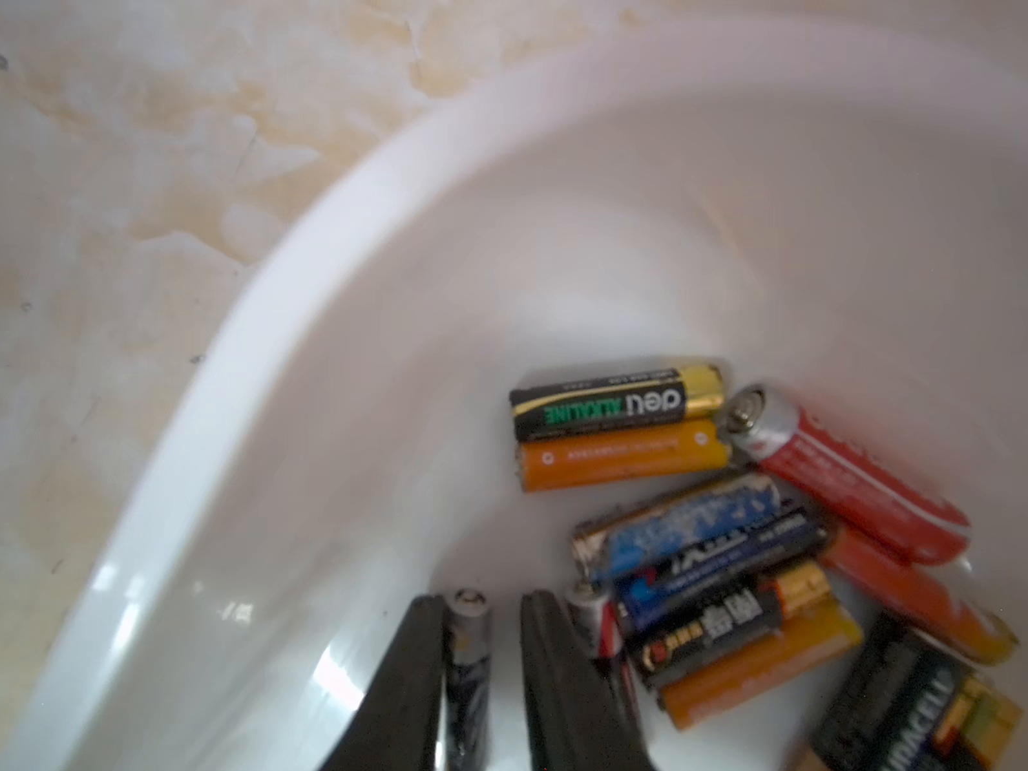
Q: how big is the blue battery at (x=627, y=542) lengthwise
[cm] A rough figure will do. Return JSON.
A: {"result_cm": 4}
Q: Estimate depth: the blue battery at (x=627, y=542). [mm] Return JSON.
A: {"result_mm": 89}
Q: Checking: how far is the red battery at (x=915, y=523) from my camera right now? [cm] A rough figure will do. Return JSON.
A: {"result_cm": 9}
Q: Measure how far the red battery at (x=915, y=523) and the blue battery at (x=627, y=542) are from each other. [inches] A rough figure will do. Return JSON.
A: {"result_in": 2}
